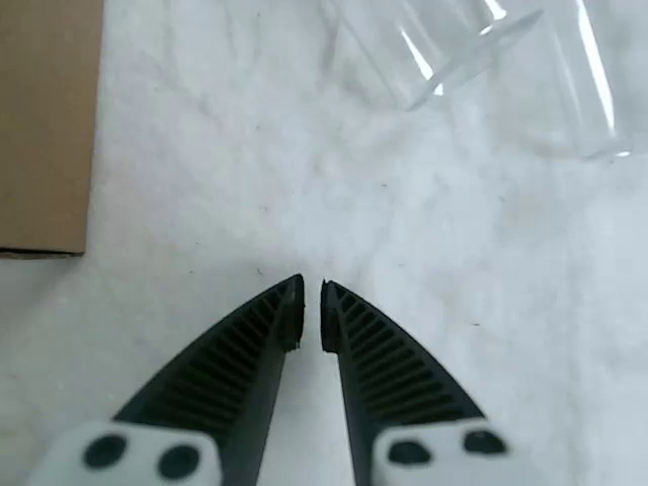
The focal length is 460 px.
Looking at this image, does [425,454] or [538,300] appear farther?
[538,300]

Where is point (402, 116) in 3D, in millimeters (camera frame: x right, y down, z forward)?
(29, -52, 187)

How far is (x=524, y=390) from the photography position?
0.180 m

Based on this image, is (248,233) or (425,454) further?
(248,233)

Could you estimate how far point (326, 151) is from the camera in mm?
180

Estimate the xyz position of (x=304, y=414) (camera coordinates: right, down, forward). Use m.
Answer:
(-0.010, 0.065, 0.174)

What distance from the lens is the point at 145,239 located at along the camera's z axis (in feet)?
0.566

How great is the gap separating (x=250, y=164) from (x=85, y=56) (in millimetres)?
70

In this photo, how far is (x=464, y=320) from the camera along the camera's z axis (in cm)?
18.2

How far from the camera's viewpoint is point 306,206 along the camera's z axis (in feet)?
0.580

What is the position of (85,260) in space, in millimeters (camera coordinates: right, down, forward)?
(-91, 6, 170)

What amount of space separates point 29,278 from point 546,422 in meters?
0.203

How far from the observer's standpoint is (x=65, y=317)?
0.167 meters

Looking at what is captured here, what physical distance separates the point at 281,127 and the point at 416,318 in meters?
0.092

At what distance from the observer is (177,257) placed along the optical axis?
0.566 feet

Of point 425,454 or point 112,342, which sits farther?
point 112,342

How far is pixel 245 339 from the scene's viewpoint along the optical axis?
0.111 meters

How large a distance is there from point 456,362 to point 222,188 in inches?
4.50

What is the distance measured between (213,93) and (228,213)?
0.158ft

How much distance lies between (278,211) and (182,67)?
0.226 feet

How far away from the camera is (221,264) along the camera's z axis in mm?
173
